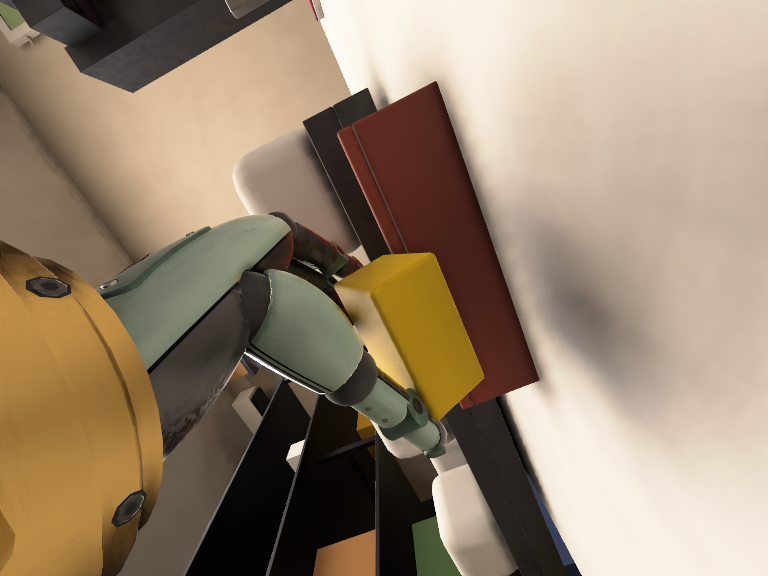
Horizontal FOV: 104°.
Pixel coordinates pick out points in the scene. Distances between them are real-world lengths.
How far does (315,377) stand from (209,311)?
3.4cm

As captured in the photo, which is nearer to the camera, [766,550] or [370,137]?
[766,550]

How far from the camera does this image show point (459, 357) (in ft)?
0.387

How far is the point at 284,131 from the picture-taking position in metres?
2.361

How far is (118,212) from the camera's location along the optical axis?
8.275 ft

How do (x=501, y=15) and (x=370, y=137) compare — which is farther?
(x=370, y=137)

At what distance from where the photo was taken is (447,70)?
0.395ft

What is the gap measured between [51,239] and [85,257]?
0.215 meters

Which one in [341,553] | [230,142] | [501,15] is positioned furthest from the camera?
[230,142]

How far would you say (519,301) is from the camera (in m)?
0.159

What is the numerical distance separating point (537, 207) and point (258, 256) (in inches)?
3.45

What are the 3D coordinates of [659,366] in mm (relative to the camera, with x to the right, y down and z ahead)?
(67, 19, 73)

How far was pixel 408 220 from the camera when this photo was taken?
15.7 cm

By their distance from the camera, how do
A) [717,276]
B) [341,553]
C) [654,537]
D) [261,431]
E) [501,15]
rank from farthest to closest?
[261,431] → [341,553] → [654,537] → [501,15] → [717,276]

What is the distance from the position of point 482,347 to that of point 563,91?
14.2 centimetres

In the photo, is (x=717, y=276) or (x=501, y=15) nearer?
(x=717, y=276)

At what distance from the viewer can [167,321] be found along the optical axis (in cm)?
5.4

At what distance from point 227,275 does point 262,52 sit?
2869 mm

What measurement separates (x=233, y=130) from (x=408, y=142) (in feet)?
9.073

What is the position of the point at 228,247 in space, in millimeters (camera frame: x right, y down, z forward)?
(-40, -10, 77)

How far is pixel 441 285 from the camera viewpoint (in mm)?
111

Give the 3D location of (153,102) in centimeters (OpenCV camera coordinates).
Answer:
(-175.4, -141.2, 228.0)

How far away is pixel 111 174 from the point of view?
7.972 ft
